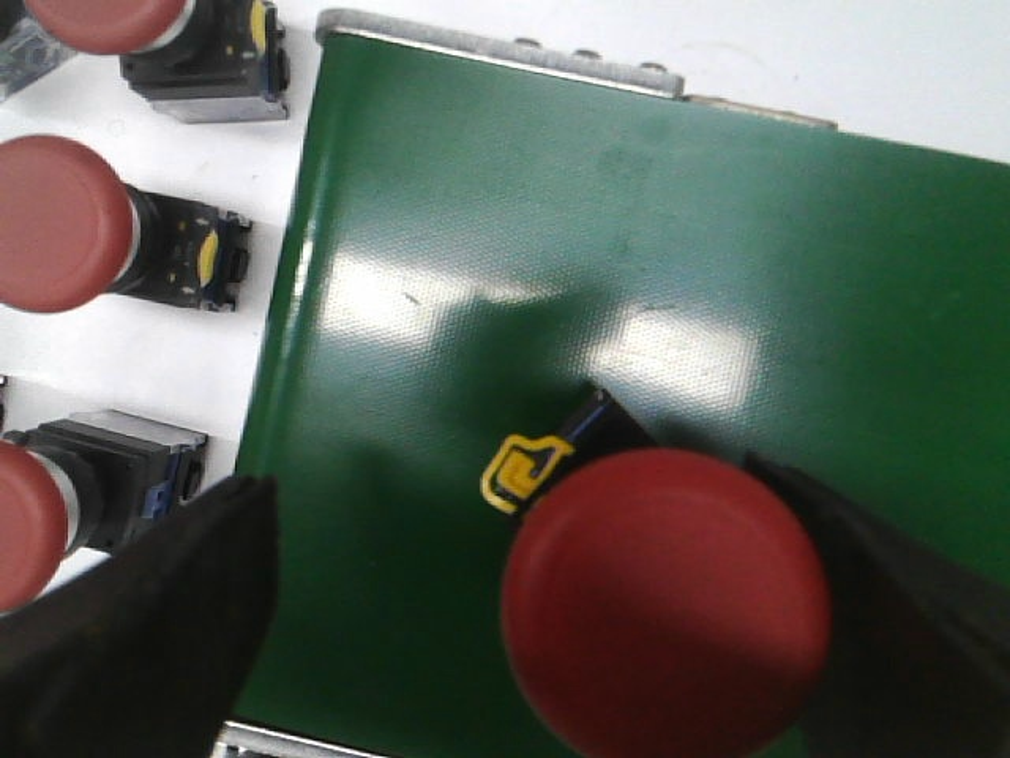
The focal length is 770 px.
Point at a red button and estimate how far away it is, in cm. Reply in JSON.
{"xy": [668, 607], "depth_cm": 8.9}
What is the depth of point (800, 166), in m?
0.161
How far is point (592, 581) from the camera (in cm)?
9.1
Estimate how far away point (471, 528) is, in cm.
16.5
